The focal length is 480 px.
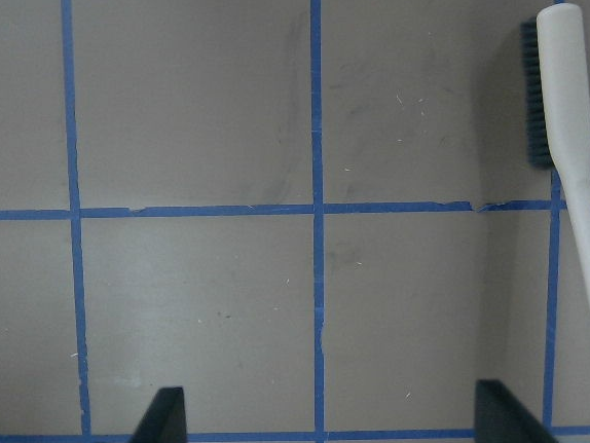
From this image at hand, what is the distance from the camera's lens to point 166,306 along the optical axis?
19.07 inches

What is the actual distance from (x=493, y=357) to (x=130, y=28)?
0.489m

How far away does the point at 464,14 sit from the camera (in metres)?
0.460

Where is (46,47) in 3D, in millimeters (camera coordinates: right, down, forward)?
(-241, -169, 459)

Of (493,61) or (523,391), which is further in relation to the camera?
(523,391)

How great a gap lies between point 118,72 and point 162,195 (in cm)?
12.7

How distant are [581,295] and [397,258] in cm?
19.2

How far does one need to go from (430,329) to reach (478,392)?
1.181ft

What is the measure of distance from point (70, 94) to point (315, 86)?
0.239 m

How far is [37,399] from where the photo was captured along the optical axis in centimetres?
49.3

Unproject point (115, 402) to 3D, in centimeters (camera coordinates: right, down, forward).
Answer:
(-18.7, 18.9, 49.4)

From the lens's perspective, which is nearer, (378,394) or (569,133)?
(569,133)

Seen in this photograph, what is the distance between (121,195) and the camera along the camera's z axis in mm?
474

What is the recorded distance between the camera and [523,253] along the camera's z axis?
48.1cm

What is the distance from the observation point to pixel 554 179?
475 mm

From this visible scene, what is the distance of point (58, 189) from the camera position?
1.551ft

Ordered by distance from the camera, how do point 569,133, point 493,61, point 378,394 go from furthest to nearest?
point 378,394 → point 493,61 → point 569,133

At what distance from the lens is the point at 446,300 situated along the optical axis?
1.592 feet

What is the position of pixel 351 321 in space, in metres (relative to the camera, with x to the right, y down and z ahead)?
(0.057, 0.102, 0.487)

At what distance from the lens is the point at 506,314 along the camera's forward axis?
48.7 cm

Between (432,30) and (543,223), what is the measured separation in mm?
220

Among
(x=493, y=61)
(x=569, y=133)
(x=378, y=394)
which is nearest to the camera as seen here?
(x=569, y=133)
